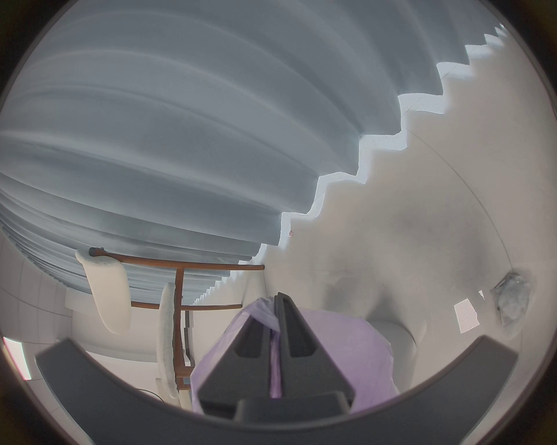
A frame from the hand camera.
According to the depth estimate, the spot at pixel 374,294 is 309 mm from the camera.
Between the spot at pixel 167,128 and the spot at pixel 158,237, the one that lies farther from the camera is the spot at pixel 158,237.
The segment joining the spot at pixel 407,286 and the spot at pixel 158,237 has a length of 774 mm.
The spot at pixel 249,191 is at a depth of 381 mm.
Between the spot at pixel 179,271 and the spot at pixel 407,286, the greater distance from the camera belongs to the spot at pixel 179,271.
